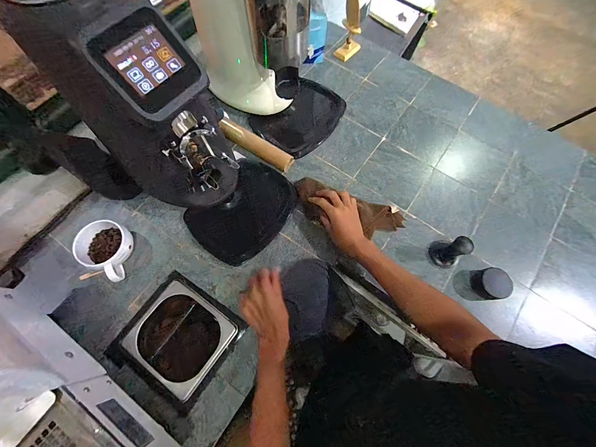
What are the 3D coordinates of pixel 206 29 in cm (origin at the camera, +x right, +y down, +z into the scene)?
(-20.0, -42.3, 57.8)

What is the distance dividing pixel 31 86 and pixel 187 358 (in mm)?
623

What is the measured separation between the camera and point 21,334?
39.1 cm

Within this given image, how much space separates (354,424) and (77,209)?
739mm

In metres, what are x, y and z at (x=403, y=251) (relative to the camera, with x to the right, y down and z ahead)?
(0.237, 0.063, 0.596)

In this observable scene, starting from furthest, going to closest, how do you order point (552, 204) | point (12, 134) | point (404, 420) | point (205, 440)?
point (552, 204) > point (12, 134) > point (205, 440) > point (404, 420)

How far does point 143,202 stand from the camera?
62.1 cm

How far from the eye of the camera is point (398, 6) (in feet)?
4.194

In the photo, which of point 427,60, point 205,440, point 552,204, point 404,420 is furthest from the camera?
point 427,60

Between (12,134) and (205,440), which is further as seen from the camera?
(12,134)

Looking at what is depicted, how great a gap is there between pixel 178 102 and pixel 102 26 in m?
0.098

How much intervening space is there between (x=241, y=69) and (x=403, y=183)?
1.602 ft

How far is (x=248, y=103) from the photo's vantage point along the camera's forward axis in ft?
2.356

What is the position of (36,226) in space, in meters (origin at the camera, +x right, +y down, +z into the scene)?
(-0.586, 0.007, 0.595)

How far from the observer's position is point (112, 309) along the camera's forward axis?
0.554 meters

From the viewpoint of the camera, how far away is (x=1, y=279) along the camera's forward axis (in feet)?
1.996

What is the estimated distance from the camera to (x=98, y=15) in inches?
11.18

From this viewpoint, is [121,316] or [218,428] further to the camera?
[121,316]

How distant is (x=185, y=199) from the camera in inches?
24.23

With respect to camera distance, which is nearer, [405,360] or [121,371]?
[405,360]

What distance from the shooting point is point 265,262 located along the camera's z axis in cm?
58.5

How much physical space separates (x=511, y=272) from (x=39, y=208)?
1054mm

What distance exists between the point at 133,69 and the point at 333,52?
690 millimetres
